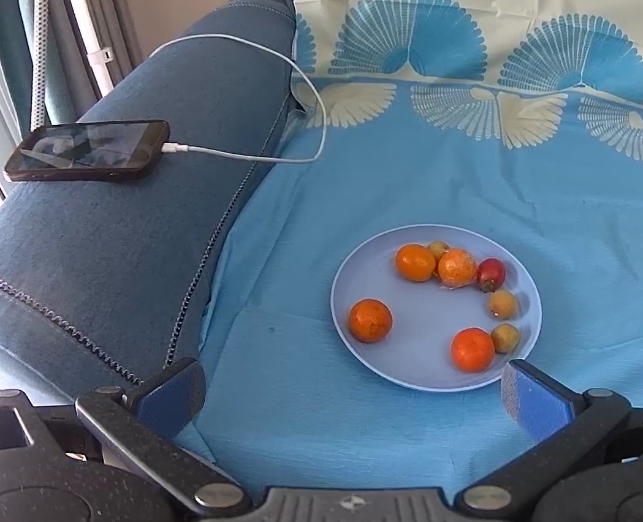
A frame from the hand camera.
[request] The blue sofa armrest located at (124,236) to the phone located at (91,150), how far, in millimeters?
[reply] roughly 99 millimeters
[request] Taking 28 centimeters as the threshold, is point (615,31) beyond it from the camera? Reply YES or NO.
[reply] YES
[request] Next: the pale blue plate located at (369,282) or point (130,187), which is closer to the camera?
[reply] Looks like point (130,187).
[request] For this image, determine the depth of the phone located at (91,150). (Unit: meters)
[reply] The phone located at (91,150) sits about 0.371 meters away.
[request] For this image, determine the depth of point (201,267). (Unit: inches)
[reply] 17.6 inches, roughly.
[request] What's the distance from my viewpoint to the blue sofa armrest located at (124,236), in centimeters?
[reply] Approximately 34.5 centimeters.
